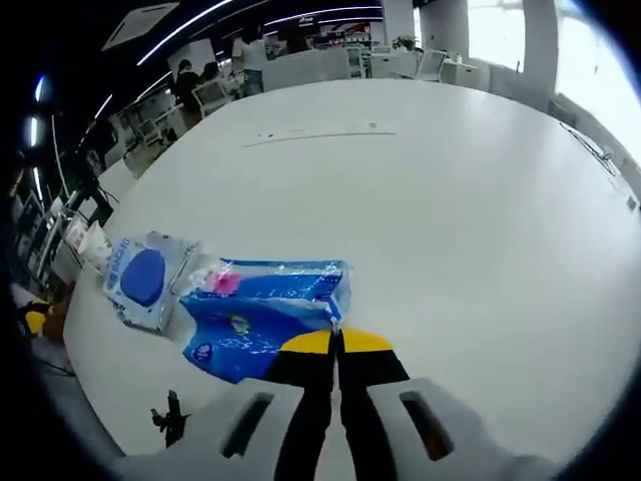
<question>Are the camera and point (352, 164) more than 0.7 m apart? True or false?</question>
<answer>False</answer>
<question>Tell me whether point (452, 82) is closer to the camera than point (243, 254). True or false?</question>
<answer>False</answer>
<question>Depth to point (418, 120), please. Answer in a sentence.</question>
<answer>The z-distance from the camera to point (418, 120) is 0.406 m.</answer>
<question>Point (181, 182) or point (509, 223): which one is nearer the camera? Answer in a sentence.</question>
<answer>Weighing point (181, 182) against point (509, 223) for camera distance, the nearer is point (509, 223).</answer>
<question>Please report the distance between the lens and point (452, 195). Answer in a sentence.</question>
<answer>From the look of it, point (452, 195) is 0.246 m from the camera.</answer>
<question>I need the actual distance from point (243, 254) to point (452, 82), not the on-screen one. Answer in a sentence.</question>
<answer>distance from point (243, 254) to point (452, 82) is roughly 3.276 m</answer>
